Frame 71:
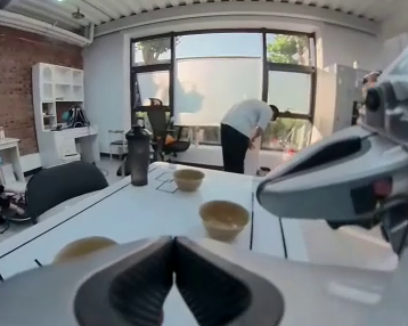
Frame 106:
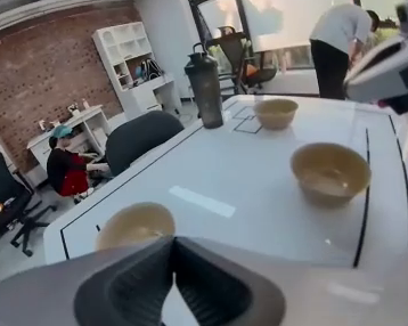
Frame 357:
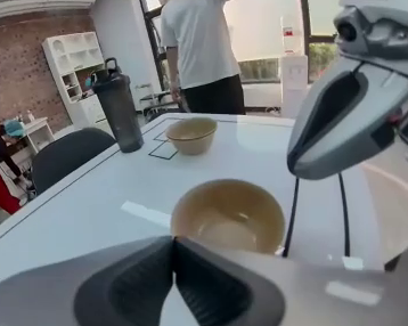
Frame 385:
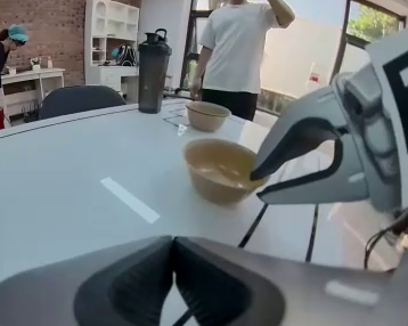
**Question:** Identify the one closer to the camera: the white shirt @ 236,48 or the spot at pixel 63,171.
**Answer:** spot at pixel 63,171

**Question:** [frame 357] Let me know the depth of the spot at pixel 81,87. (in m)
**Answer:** 2.39

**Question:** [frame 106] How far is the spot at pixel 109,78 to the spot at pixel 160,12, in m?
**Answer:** 1.63

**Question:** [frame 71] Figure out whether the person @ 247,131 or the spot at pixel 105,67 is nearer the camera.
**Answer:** person @ 247,131

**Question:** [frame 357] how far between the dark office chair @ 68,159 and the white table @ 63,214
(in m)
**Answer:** 0.51

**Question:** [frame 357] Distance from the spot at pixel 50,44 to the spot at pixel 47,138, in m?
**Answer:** 1.51

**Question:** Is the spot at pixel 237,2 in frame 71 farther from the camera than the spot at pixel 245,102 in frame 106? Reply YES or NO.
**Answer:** YES

